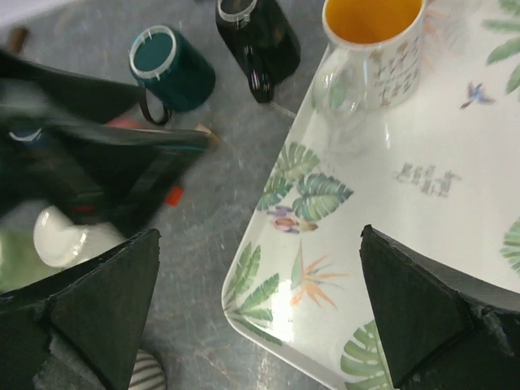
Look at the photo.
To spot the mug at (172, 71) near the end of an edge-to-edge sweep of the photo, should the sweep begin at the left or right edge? right
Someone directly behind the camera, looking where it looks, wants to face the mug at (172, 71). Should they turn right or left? left
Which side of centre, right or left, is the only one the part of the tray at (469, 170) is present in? right
